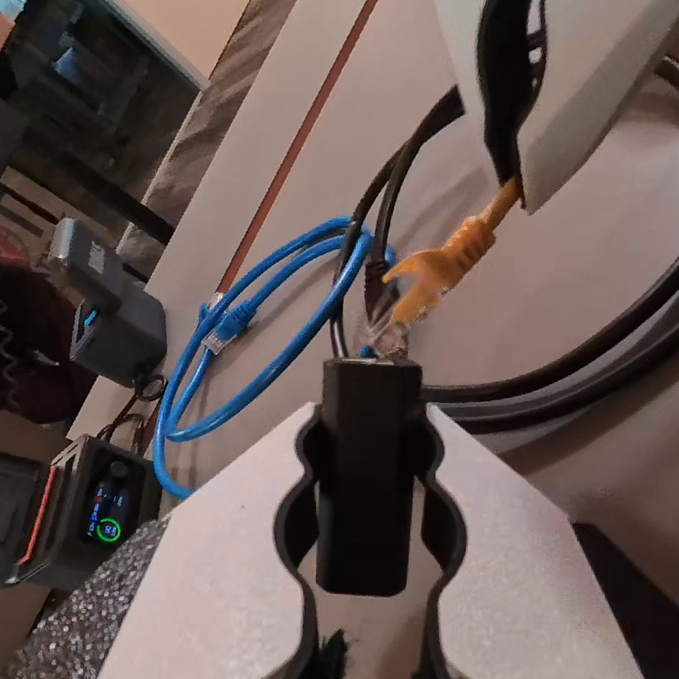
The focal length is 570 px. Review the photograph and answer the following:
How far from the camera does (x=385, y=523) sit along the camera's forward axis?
0.115m

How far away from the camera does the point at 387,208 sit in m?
0.253

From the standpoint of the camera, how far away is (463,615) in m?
0.070

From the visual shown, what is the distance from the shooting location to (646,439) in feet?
0.466

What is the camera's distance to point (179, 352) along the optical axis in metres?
0.410

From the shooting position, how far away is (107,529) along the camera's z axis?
28.3 cm

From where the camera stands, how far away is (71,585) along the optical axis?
0.280 m

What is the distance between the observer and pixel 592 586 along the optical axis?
7.4cm
